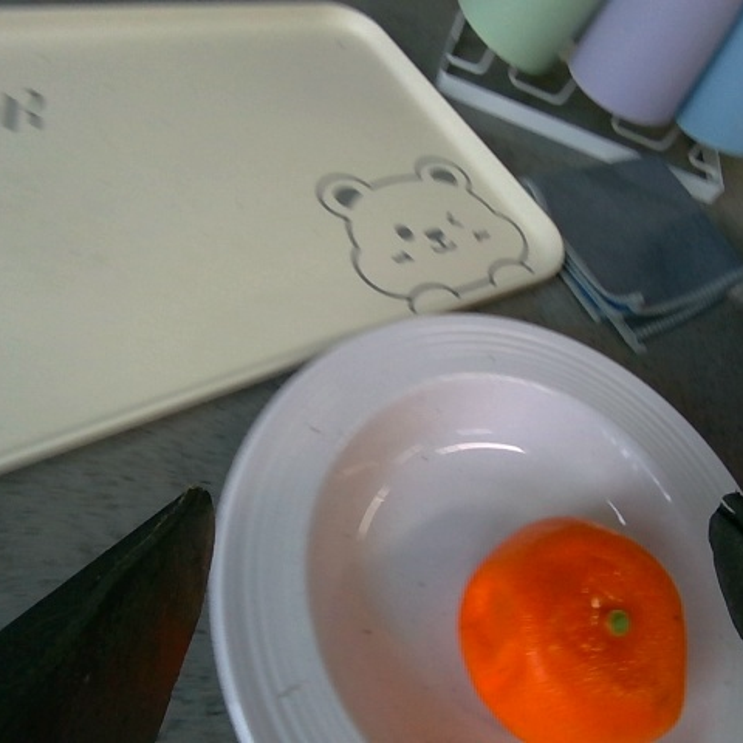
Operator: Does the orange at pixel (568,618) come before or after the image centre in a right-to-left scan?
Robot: Before.
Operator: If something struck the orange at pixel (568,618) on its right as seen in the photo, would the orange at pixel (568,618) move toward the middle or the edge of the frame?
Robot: The middle.
